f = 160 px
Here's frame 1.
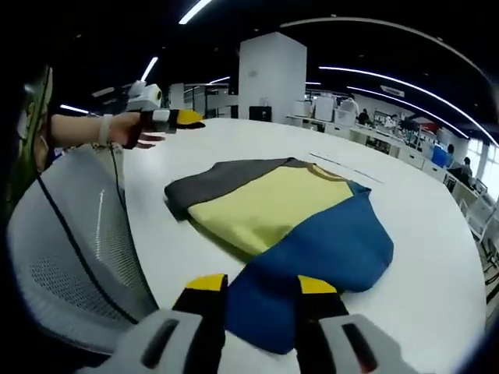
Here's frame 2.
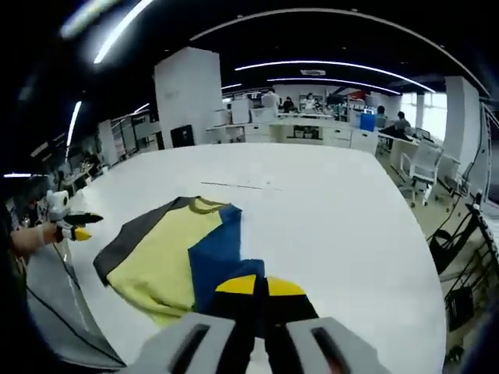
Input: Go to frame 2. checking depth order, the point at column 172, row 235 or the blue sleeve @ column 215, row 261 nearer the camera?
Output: the blue sleeve @ column 215, row 261
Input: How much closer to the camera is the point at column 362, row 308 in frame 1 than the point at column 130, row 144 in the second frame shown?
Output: 165 inches
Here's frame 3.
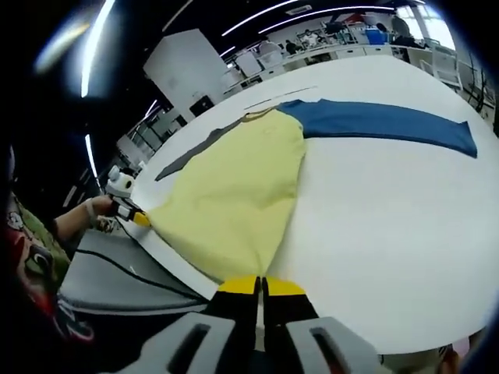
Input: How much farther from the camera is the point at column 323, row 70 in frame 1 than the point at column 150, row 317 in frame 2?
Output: 147 inches
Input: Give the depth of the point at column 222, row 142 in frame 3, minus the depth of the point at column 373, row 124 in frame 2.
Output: -52 inches
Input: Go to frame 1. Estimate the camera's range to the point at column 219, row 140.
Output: about 27 inches
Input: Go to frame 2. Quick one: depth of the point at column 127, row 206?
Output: about 20 inches
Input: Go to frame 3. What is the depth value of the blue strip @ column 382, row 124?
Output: about 7 inches
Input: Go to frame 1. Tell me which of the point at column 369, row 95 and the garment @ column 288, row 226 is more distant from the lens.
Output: the point at column 369, row 95
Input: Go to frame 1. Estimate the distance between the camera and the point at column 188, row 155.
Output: about 20 inches
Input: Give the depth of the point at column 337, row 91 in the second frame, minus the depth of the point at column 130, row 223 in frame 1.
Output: 178 inches
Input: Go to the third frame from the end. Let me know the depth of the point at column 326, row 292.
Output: about 3 inches
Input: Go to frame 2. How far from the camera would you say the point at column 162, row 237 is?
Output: about 13 inches
